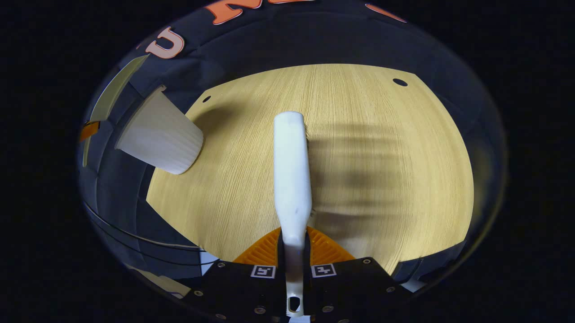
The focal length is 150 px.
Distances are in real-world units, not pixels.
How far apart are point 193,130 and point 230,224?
255 mm

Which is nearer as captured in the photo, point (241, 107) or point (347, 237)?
point (347, 237)

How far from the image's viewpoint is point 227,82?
0.438 meters

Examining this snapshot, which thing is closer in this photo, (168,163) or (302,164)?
(302,164)

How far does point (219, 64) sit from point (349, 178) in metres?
0.542

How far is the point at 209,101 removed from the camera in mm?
412

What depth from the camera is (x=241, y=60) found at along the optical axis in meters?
0.322

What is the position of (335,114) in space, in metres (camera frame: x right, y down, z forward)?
(0.085, -0.103, 0.235)

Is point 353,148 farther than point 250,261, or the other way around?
point 353,148

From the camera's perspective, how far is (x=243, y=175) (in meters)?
0.238

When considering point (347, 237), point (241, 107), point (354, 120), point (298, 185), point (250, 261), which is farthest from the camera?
point (241, 107)

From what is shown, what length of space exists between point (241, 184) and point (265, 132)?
0.114 meters

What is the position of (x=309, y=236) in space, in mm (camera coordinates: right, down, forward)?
(19, 70, 109)

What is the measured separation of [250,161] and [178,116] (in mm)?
205

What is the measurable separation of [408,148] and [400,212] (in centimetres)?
11.6

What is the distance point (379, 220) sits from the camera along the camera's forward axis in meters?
0.151

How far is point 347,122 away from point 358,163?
87 millimetres

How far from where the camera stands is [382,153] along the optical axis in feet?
0.602

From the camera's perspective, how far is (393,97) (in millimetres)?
206

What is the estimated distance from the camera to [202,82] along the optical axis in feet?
1.376

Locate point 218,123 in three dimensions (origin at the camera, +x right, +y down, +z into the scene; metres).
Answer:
(-0.180, -0.124, 0.326)

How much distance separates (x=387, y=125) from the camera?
0.192 metres

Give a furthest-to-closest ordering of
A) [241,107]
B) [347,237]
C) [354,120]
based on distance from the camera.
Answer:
1. [241,107]
2. [354,120]
3. [347,237]
